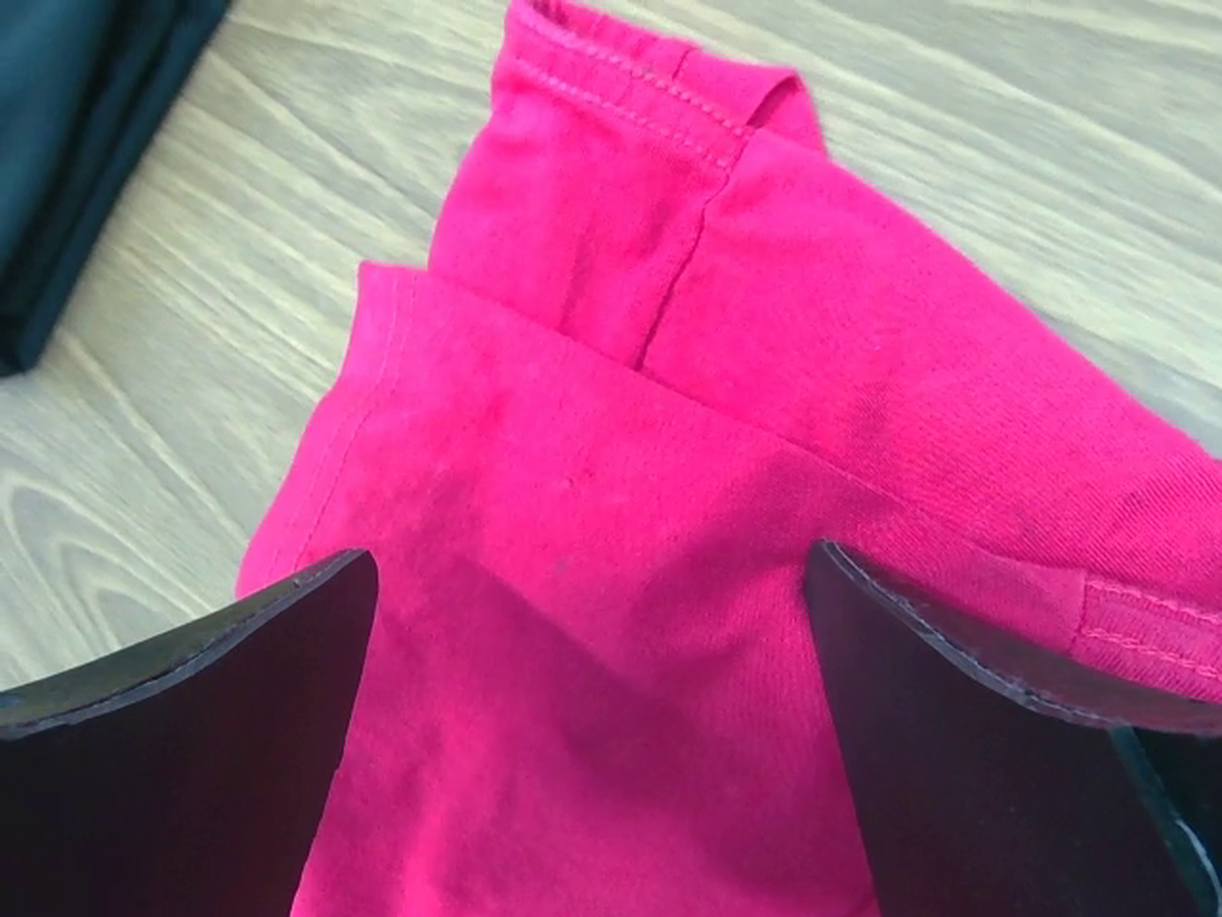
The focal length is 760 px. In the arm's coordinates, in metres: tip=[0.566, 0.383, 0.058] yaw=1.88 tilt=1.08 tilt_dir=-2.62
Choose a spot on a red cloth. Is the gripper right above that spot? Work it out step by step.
Red cloth: at (676, 358)
Going straight down, the gripper lands at: (588, 561)
Gap right in the image ≈ 0.019 m
Gap up in the image ≈ 0.040 m
Image right, in the arm's axes = (cos(yaw), sin(yaw)) = (cos(1.88), sin(1.88)) = (-0.304, 0.953)
Image up, in the arm's axes = (-sin(yaw), cos(yaw)) = (-0.953, -0.304)
Move = gap right × image right + gap up × image up = 0.019 × (-0.304, 0.953) + 0.040 × (-0.953, -0.304) = (-0.044, 0.006) m
New position = tip + move = (0.566, 0.383) + (-0.044, 0.006) = (0.522, 0.389) m
Length of the move = √((-0.044)² + 0.006²) = 0.044 m
Lined up (within 0.02 m)? 0.044 ≥ 0.02, so no
